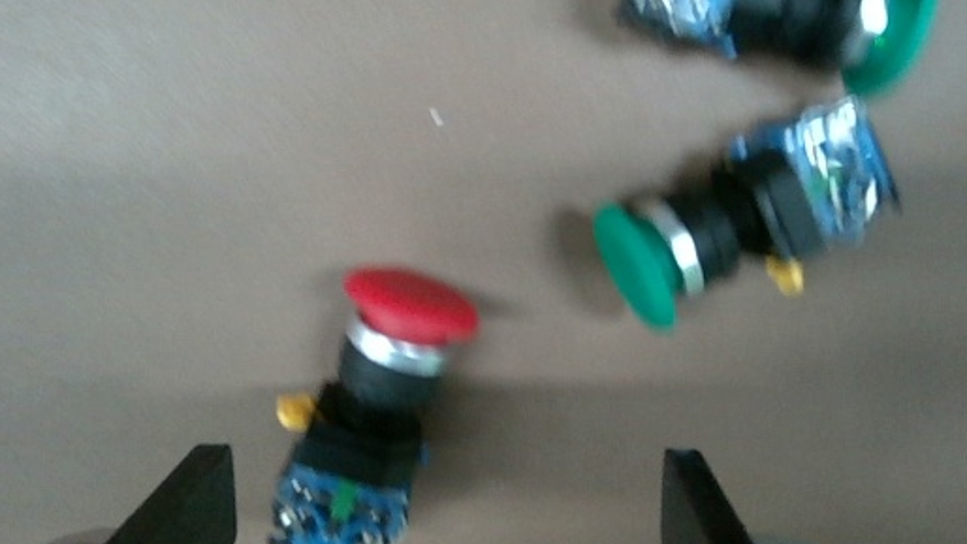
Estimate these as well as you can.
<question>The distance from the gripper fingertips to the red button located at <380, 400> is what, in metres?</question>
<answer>0.04 metres away.</answer>
